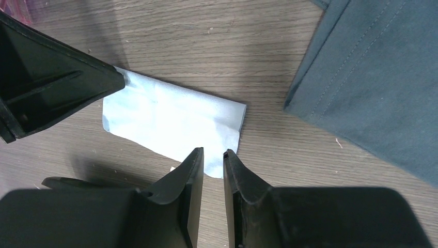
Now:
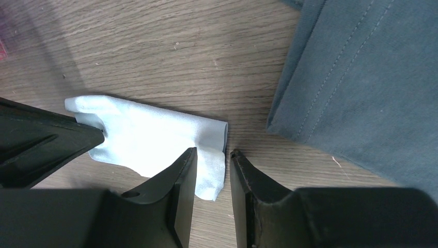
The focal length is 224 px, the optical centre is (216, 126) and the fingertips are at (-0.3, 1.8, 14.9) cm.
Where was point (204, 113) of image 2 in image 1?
[226, 94]
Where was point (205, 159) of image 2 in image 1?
[221, 138]
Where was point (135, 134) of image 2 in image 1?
[153, 111]
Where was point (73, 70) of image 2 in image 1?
[101, 45]
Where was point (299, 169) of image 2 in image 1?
[306, 149]
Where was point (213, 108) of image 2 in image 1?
[235, 90]
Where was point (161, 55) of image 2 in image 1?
[194, 37]
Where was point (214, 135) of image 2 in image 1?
[232, 116]
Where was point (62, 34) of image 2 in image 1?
[97, 10]
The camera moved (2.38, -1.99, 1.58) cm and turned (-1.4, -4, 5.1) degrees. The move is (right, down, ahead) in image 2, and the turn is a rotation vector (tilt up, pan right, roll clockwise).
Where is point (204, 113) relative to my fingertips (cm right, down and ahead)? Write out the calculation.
In image 1: (226, 94)
Lens distortion: small
With the camera's turn undone = (226, 94) rotated by (1.4, 4, -5.1) degrees = (239, 87)
Shift in x = 239 - 204 = 35 px
Pixels from centre = 239 - 216 = 23 px
Depth = (focal length * move right - pixels from centre * move ahead) / shift = (224 * 2.38 - 23 * 1.58) / 35 = (533.12 - 36.34) / 35 = 496.78 / 35 = 14.2 cm
Right of the camera = (x - centre x) * depth / focal length = (204 - 216) * 14.2 / 224 = -0.8 cm
Down from the camera = (y - centre y) * depth / focal length = (113 - 126) * 14.2 / 224 = -0.8 cm
From the fingertips = (right, down, depth) - fingertips = (-0.8, -0.8, 14.2) - (-0.3, 1.8, 14.9) = (-0.5, -2.6, -0.7) cm
Between the fingers? no
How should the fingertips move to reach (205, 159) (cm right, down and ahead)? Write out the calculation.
In image 1: (221, 138)
Lens distortion: small
With the camera's turn undone = (221, 138) rotated by (1.4, 4, -5.1) degrees = (237, 131)
Shift in x = 237 - 205 = 32 px
Pixels from centre = 237 - 216 = 21 px
Depth = (focal length * move right - pixels from centre * move ahead) / shift = (224 * 2.38 - 21 * 1.58) / 32 = (533.12 - 33.18) / 32 = 499.94 / 32 = 15.6 cm
Right of the camera = (x - centre x) * depth / focal length = (205 - 216) * 15.6 / 224 = -0.8 cm
Down from the camera = (y - centre y) * depth / focal length = (159 - 126) * 15.6 / 224 = 2.3 cm
From the fingertips = (right, down, depth) - fingertips = (-0.8, 2.3, 15.6) - (-0.3, 1.8, 14.9) = (-0.5, 0.5, 0.7) cm
Between the fingers? yes
